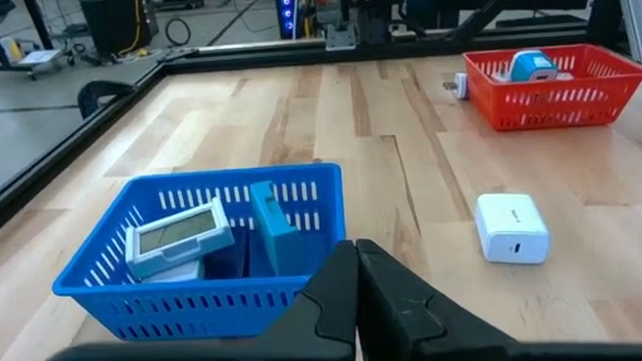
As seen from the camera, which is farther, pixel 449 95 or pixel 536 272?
pixel 449 95

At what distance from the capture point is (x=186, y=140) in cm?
47.6

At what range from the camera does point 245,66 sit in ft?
2.27

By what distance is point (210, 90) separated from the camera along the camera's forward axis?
0.62 m

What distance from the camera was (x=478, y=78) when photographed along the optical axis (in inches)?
17.48

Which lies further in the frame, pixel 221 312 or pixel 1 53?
pixel 1 53

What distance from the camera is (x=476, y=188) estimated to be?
349 mm

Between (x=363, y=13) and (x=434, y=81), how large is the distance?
17.7 cm

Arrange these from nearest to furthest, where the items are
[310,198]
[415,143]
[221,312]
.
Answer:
[221,312] → [310,198] → [415,143]

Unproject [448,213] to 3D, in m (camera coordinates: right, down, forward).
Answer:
(0.101, 0.027, 0.324)

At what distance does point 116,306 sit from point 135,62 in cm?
393.7

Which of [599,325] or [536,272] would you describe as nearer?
[599,325]

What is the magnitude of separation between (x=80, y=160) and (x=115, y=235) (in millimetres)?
248

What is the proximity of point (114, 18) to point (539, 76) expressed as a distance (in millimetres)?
4113

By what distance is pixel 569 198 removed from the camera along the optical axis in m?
0.33

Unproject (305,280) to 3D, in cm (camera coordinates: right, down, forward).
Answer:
(-0.7, 4.9, 19.8)

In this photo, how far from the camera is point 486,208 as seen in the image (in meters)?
0.29

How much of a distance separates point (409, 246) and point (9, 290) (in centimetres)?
29.1

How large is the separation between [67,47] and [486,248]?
4592mm

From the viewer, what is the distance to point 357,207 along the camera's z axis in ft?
1.12

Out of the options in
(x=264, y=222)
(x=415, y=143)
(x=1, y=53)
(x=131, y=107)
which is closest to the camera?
(x=264, y=222)

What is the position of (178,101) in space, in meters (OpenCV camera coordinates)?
(-0.207, -0.114, 0.590)

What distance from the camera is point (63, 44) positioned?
3.94m
